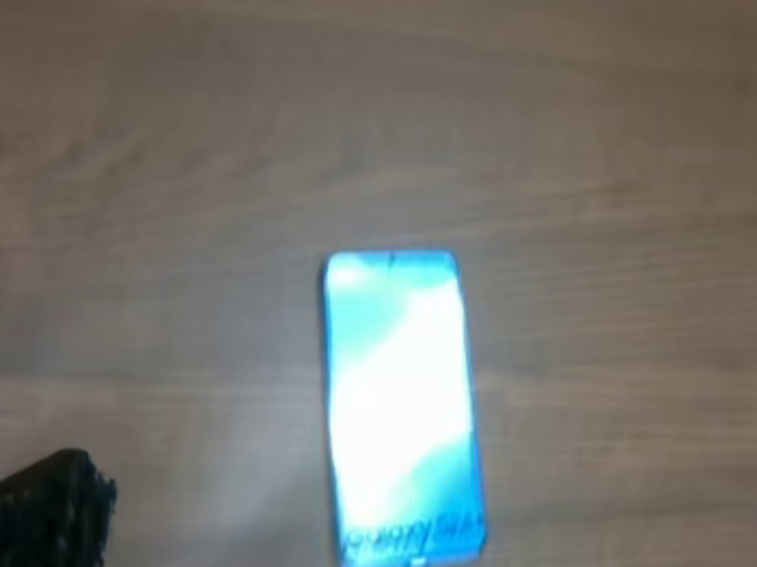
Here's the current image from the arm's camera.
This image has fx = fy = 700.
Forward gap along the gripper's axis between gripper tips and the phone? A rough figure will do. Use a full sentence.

Only counting the approach direction, the phone is forward of the fingertip plane by 23 centimeters.

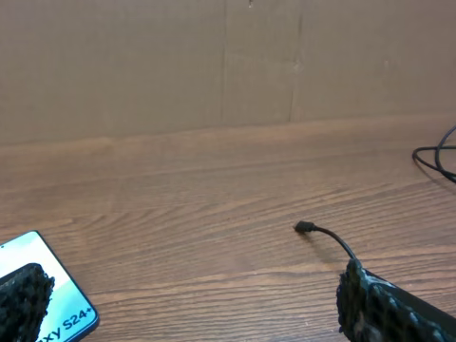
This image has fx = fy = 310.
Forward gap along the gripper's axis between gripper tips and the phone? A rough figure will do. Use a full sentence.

Only counting the approach direction, the phone is forward of the fingertip plane by 10 centimeters.

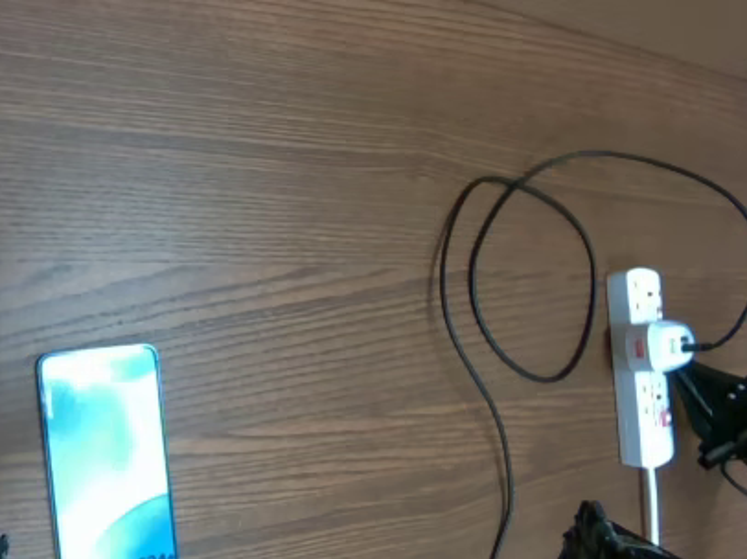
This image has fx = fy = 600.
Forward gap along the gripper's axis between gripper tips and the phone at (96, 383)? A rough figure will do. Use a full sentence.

Only counting the approach direction, the phone is forward of the fingertip plane by 26 centimeters.

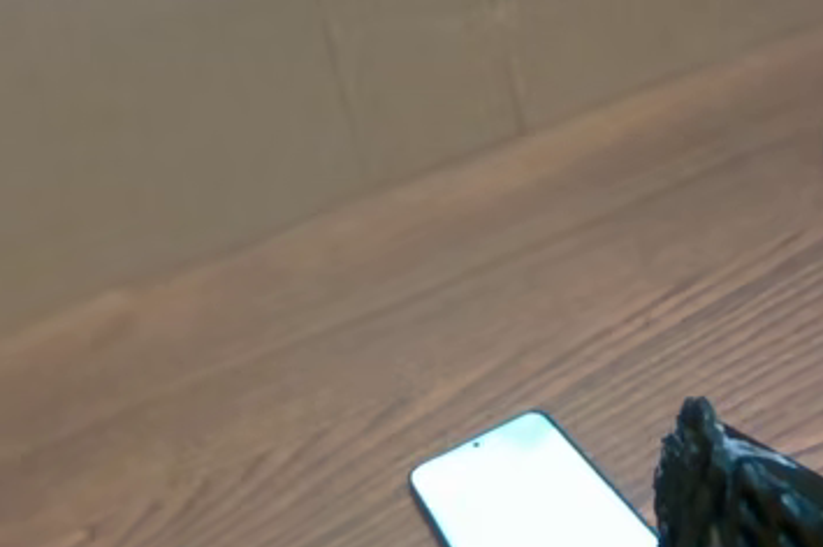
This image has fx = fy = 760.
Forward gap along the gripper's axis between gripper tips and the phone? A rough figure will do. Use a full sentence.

Only counting the approach direction, the phone is forward of the fingertip plane by 14 centimeters.

